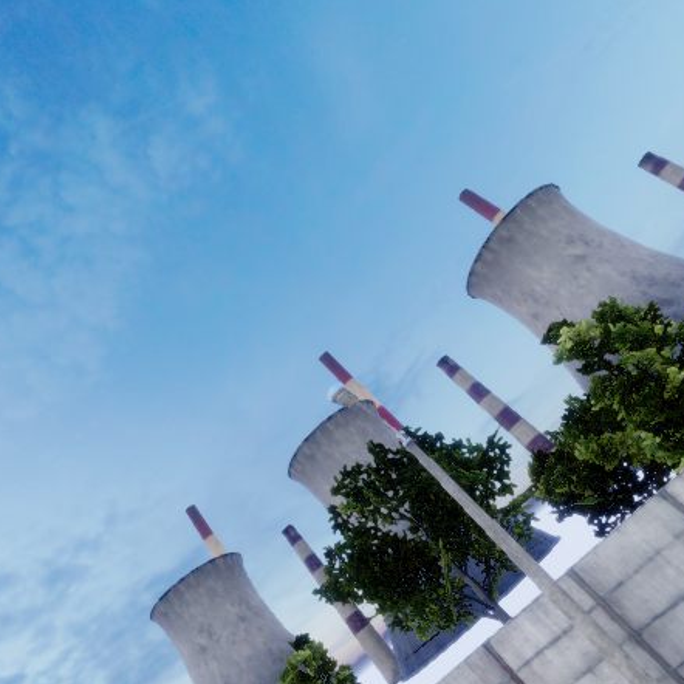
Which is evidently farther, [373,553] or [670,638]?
[373,553]

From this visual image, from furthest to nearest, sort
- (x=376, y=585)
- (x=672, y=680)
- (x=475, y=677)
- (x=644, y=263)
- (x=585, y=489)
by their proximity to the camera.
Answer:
(x=644, y=263) > (x=585, y=489) > (x=376, y=585) > (x=475, y=677) > (x=672, y=680)

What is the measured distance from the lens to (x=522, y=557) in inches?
453

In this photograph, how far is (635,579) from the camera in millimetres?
11716

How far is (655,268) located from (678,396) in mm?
81655

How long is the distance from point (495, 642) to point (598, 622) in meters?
2.52

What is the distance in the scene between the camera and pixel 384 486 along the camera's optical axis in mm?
18703

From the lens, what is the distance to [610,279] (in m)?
84.1

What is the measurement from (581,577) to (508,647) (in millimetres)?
2601

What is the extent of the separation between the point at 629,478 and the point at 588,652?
677 centimetres

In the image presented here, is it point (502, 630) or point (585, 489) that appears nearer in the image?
point (502, 630)

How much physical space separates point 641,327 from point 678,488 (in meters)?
4.35

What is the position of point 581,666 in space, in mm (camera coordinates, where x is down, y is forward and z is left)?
(7914, 11628, -5779)

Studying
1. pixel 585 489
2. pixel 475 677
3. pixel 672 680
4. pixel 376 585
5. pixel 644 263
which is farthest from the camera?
pixel 644 263

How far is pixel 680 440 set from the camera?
1366cm

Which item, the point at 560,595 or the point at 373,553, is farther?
the point at 373,553

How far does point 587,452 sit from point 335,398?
8773mm

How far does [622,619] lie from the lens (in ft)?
37.9

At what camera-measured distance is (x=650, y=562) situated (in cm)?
1170

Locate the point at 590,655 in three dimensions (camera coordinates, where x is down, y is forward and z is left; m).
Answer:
(7.62, 11.62, -5.98)

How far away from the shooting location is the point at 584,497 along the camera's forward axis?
57.3 feet

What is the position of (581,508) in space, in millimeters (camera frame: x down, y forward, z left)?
(5826, 17085, -8180)

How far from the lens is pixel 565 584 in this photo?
40.0ft
